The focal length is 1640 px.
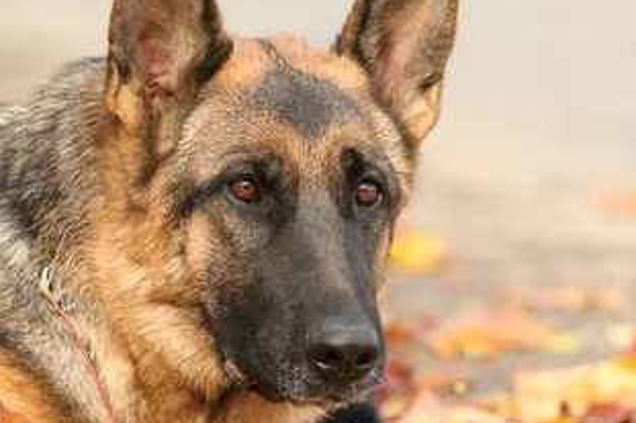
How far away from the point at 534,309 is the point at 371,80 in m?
3.59

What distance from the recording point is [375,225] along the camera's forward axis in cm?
414

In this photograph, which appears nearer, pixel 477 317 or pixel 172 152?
pixel 172 152

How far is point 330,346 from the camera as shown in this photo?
146 inches

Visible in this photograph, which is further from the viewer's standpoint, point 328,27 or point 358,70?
point 328,27

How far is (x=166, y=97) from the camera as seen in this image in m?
4.08

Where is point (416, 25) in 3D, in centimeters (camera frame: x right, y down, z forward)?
(26, -50, 447)

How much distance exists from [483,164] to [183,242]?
23.1 feet

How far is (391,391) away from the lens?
5.79m

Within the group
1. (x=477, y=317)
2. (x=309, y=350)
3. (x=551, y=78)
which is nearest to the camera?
(x=309, y=350)

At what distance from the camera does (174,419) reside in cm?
410

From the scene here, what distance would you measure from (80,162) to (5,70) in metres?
7.94

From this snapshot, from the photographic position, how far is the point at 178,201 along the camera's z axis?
400 centimetres

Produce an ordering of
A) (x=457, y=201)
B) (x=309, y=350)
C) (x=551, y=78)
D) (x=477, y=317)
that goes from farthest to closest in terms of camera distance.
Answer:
(x=551, y=78) → (x=457, y=201) → (x=477, y=317) → (x=309, y=350)

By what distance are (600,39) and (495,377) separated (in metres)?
8.02

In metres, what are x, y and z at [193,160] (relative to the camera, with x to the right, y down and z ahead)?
(-0.30, -0.13, 4.00)

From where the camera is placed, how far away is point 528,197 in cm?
1015

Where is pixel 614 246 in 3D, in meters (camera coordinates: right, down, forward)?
(1.64, 0.19, 9.21)

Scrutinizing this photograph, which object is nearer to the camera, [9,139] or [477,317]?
[9,139]

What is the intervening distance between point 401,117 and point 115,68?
2.85 ft

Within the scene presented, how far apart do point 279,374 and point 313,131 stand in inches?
24.3

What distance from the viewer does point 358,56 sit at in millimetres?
4408

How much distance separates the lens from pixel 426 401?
5.39 m
